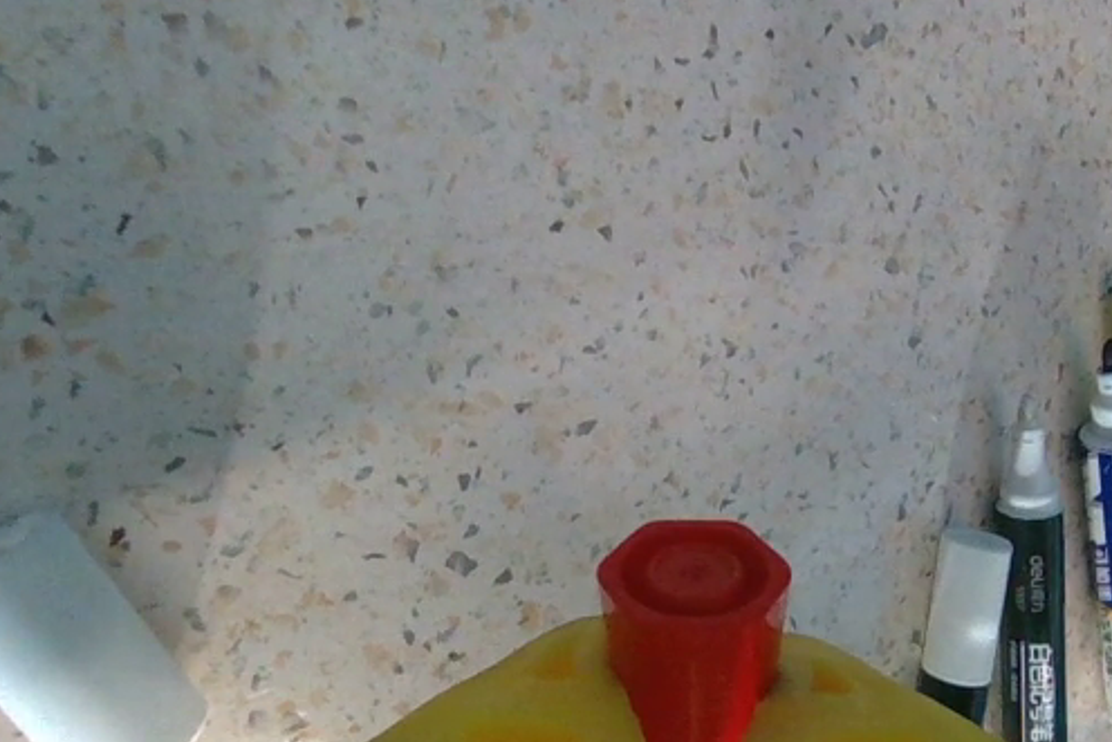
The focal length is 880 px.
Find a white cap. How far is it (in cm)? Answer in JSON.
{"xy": [969, 583], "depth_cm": 18.6}
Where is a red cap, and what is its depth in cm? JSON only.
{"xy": [696, 588], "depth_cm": 7.8}
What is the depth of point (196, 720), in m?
0.104
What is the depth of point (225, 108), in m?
0.106
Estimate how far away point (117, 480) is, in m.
0.105
